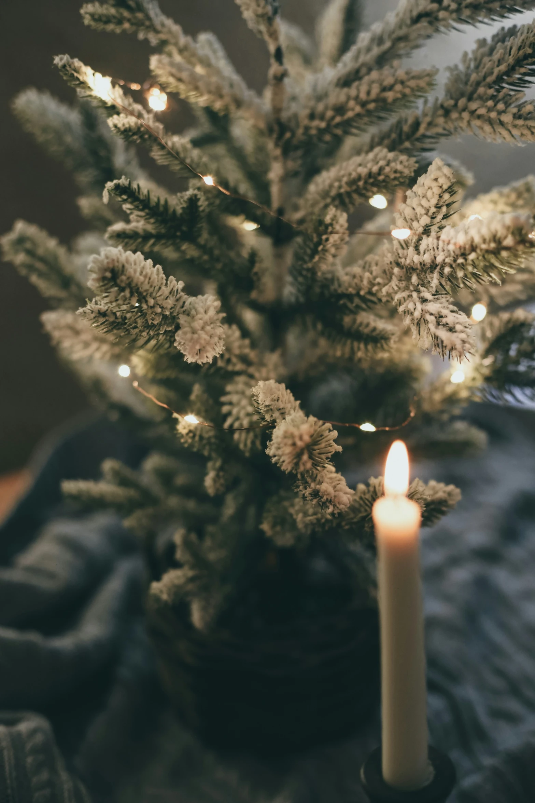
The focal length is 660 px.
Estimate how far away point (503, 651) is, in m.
0.641
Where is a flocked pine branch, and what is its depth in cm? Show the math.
Position in the image: (151, 306)
Opposite edges: (90, 274), (223, 344)
Apparent size = sqrt((223 - 90)^2 + (344 - 274)^2) = 150 px
Real size ≈ 7.7 cm
Depth = focal length * real size / apparent size = 660 * 7.7 / 150 = 33.9 cm
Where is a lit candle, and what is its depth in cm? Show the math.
Position in the image: (401, 629)
Opposite edges: (396, 441), (406, 788)
Apparent size = sqrt((406 - 396)^2 + (788 - 441)^2) = 347 px
Real size ≈ 18.4 cm
Depth = focal length * real size / apparent size = 660 * 18.4 / 347 = 35.0 cm
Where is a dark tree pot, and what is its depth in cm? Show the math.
Position in the image: (269, 678)
Opposite edges: (160, 675), (377, 681)
Apparent size = sqrt((377 - 160)^2 + (681 - 675)^2) = 217 px
Real size ≈ 16.8 cm
Depth = focal length * real size / apparent size = 660 * 16.8 / 217 = 51.1 cm
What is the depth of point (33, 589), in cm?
66.0
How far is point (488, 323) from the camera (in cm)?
47.4
